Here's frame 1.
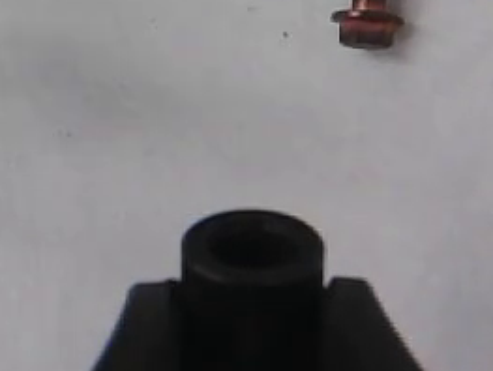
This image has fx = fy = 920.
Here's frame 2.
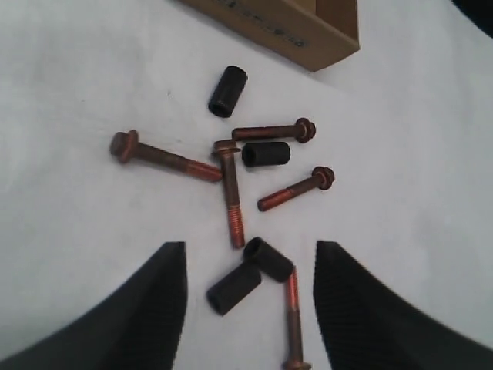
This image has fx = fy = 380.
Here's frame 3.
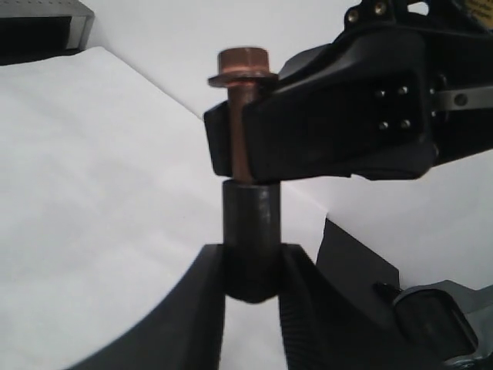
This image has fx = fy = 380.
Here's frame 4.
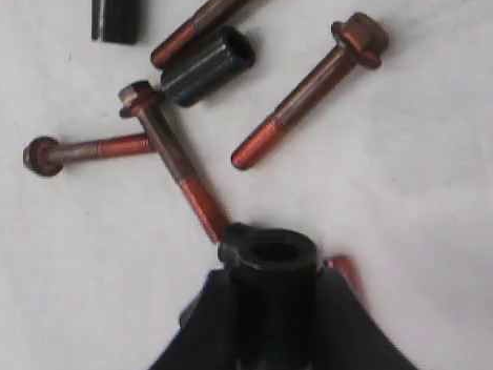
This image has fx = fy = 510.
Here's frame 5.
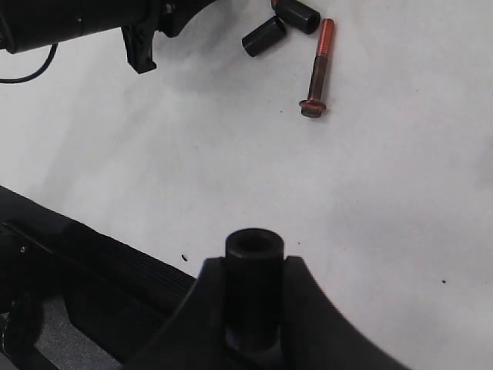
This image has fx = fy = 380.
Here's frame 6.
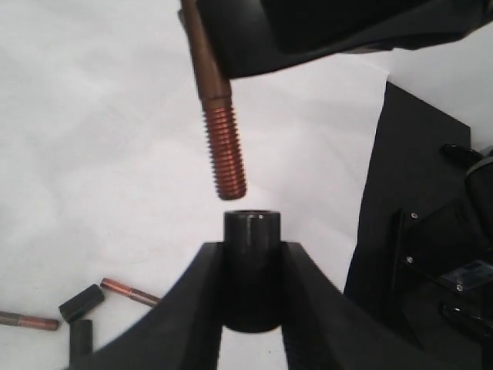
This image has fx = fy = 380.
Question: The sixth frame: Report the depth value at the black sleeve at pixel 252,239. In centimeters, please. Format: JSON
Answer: {"result_cm": 10.8}

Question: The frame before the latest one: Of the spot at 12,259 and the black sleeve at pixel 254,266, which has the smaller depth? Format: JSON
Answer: {"result": "black sleeve at pixel 254,266"}

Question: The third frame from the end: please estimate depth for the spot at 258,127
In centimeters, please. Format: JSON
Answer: {"result_cm": 18.9}

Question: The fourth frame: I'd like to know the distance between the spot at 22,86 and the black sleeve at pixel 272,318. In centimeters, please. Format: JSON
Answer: {"result_cm": 21.1}

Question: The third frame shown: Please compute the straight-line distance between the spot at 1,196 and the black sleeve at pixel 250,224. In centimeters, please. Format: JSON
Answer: {"result_cm": 41.3}

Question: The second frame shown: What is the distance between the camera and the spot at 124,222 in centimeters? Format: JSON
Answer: {"result_cm": 21.5}

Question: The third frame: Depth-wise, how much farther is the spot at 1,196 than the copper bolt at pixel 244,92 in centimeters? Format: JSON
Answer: {"result_cm": 31.2}

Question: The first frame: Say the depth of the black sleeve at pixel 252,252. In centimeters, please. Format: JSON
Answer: {"result_cm": 11.3}

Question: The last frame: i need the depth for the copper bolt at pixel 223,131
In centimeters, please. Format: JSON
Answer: {"result_cm": 11.0}

